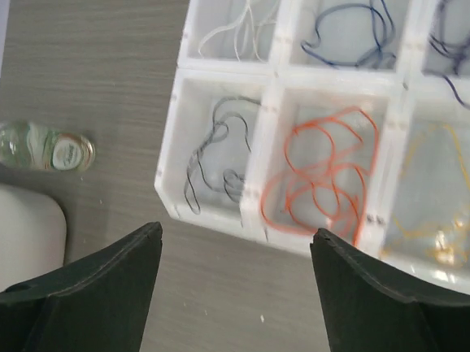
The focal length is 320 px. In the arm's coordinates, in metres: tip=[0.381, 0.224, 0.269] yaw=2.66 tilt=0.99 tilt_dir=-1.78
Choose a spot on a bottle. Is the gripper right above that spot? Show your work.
Bottle: pixel (20, 144)
Spot straight below the gripper: (317, 221)
Offset right in the picture ≈ -0.348 m
Offset up in the picture ≈ 0.096 m
Picture right, in the arm's axes = (cos(yaw), sin(yaw)) = (cos(2.66), sin(2.66)) = (-0.886, 0.463)
Picture up, in the arm's axes = (-sin(yaw), cos(yaw)) = (-0.463, -0.886)
Move = offset right * picture right + offset up * picture up = -0.348 * (-0.886, 0.463) + 0.096 * (-0.463, -0.886) = (0.264, -0.246) m
New position = tip + move = (0.381, 0.224) + (0.264, -0.246) = (0.645, -0.022) m
Distance to move = sqrt(0.264^2 + (-0.246)^2) = 0.361 m
Lined up (within 0.02 m)? 0.361 >= 0.02, so no
